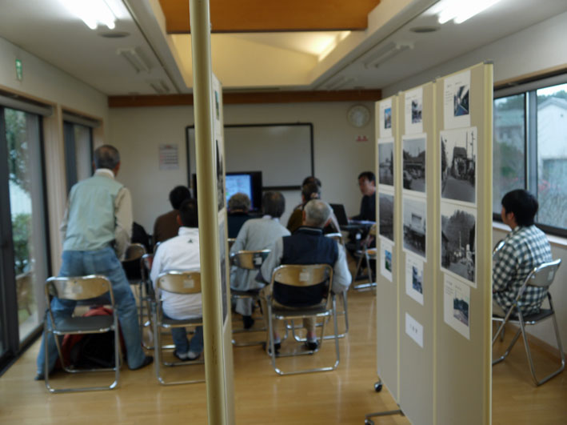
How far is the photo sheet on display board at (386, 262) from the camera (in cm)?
309.0
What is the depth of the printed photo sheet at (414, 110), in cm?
255.1
